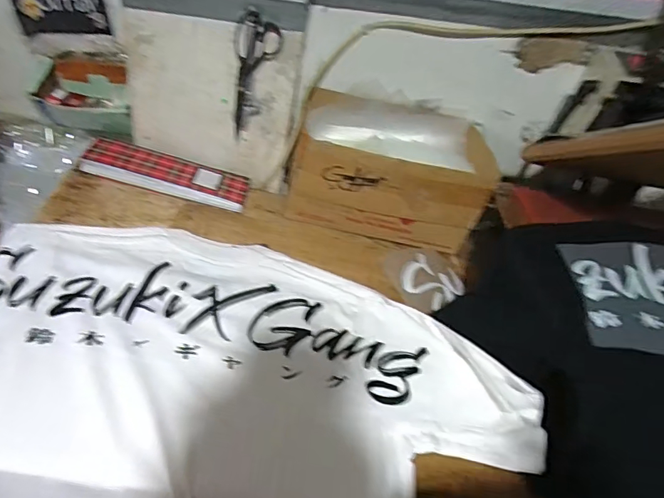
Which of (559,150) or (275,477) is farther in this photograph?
(559,150)

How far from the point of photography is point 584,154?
0.753 meters

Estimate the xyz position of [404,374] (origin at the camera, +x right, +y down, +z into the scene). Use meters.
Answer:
(0.102, 0.185, 0.722)

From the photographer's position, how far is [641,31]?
0.981m

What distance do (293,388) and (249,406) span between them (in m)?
0.069

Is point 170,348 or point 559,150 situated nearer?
point 170,348

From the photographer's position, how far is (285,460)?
59.6 centimetres

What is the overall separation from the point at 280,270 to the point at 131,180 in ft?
1.092

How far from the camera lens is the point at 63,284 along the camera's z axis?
0.651 meters

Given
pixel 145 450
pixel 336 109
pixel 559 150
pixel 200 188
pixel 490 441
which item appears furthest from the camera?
pixel 336 109

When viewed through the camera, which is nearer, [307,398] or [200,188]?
[307,398]

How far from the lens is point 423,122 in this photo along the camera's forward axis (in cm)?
108.1

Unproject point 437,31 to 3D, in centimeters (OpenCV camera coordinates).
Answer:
(20.3, -43.4, 97.6)

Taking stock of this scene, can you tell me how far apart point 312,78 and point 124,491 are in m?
0.813

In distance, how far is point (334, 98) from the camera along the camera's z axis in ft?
3.367

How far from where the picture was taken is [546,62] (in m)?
1.020

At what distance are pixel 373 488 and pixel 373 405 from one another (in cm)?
10.6

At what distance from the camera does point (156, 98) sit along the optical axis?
0.861 metres

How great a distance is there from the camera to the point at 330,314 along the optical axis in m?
0.775

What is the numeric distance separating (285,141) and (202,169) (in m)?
0.178

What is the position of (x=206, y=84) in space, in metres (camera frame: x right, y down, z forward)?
(-0.234, -0.304, 0.846)

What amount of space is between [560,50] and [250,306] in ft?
2.617

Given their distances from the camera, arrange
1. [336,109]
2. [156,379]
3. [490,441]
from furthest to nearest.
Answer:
[336,109] → [490,441] → [156,379]
